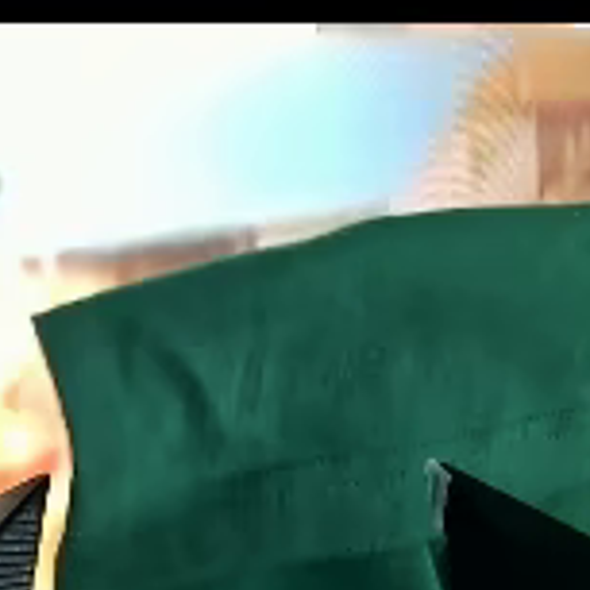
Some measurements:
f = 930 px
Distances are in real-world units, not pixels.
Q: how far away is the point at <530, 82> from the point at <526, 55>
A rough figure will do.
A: 7 mm
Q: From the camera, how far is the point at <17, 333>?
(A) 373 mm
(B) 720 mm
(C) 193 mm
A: (C) 193 mm
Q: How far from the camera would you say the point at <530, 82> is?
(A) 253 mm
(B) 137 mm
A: (A) 253 mm
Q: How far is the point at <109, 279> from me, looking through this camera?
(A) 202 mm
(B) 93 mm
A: (A) 202 mm
